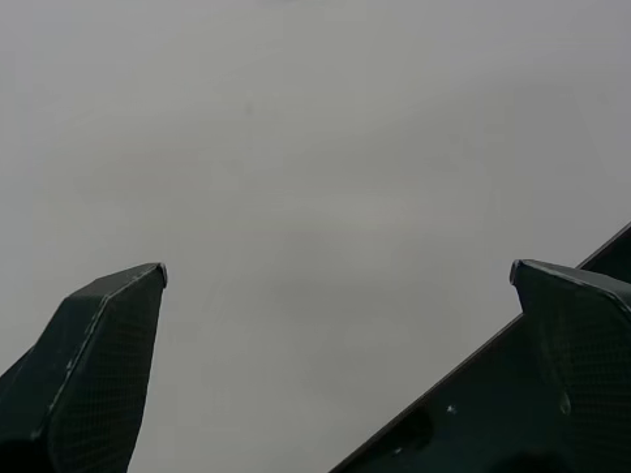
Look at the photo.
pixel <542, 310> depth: 0.094 meters
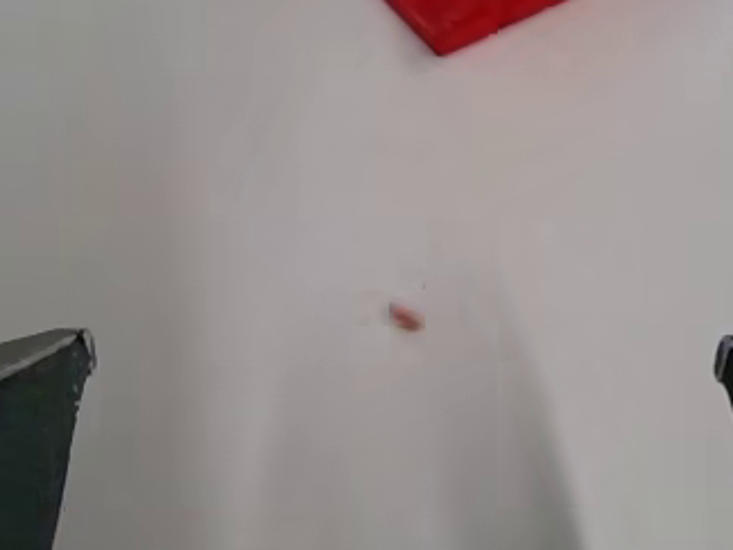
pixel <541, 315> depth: 0.157 meters
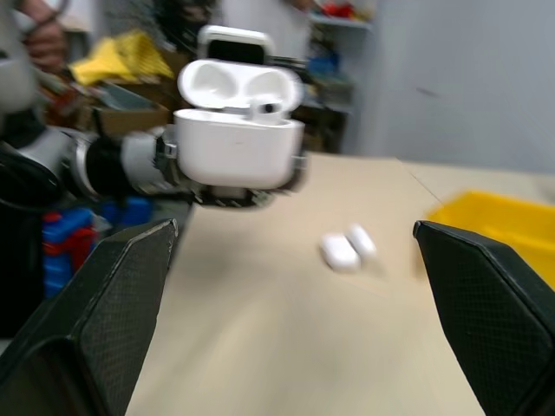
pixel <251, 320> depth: 0.293 meters
